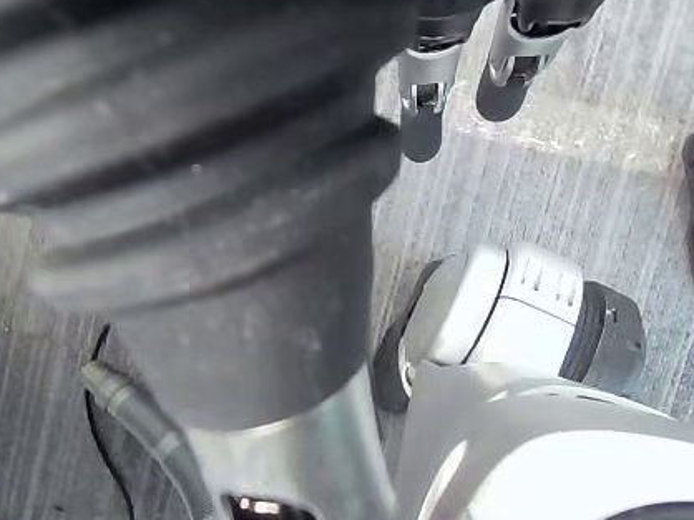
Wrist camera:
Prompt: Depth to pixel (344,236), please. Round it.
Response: 0.07 m.

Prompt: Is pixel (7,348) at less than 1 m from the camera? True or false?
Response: True.

